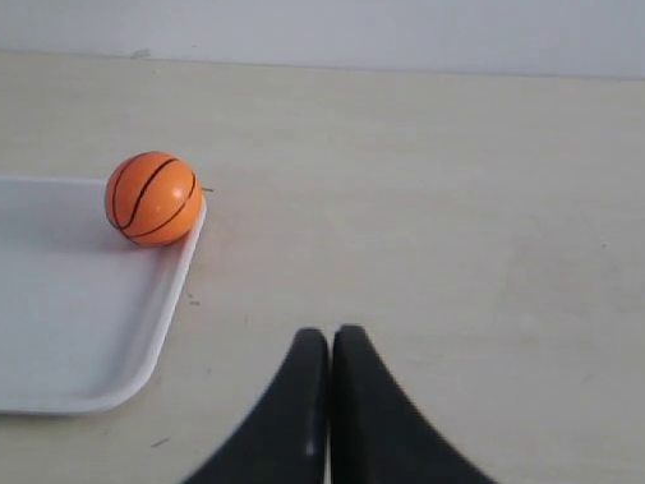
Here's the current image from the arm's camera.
Which is closer to the camera if you compare the white tray seen at x=40, y=397 and the orange ball seen at x=153, y=198?
Answer: white tray
how far the orange ball seen at x=153, y=198 from the white tray seen at x=40, y=397
(in centimeters) No need to be exact. Digits only.
Answer: 13
Give me the depth of the point at x=606, y=197. (in centimeters) No need to be exact. Digits only.
Answer: 49
Estimate the true distance between the point at x=51, y=129 and the point at x=510, y=476. (in centimeters) No need to be exact. Digits only.
Answer: 45
Depth of the point at x=249, y=64 minus depth of the point at x=93, y=240, in centimeters? No need to be exact. Digits only.
Answer: 24
Where along the depth axis is the point at x=510, y=476, counting from the camera, in centimeters? No need to be exact. Digits only.
Answer: 30
Which object, the point at x=51, y=129 or the point at x=562, y=411, has more distance to the camera?
Answer: point at x=51, y=129
What distance separates the point at x=10, y=72 from the camera, in centimeters? No need to be exact. Digits only.
Answer: 64
